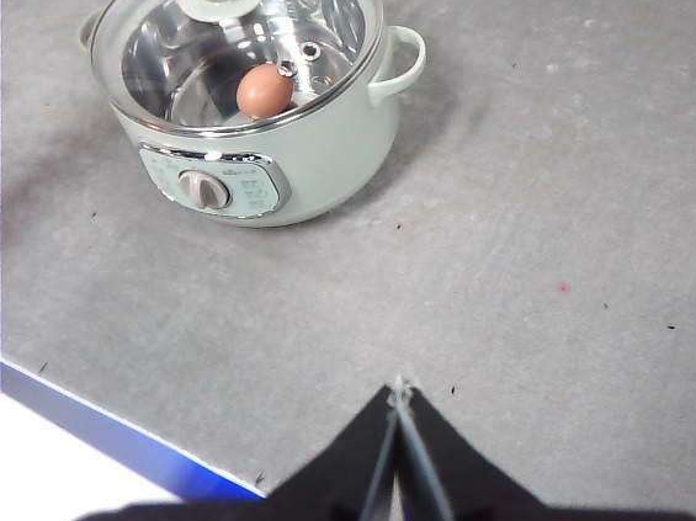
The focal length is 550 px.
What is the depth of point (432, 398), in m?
0.44
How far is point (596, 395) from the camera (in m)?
0.43
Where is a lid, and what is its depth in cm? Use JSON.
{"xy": [170, 69], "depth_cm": 49.6}
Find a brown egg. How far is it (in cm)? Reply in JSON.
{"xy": [264, 94], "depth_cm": 48.5}
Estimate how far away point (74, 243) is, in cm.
52.3
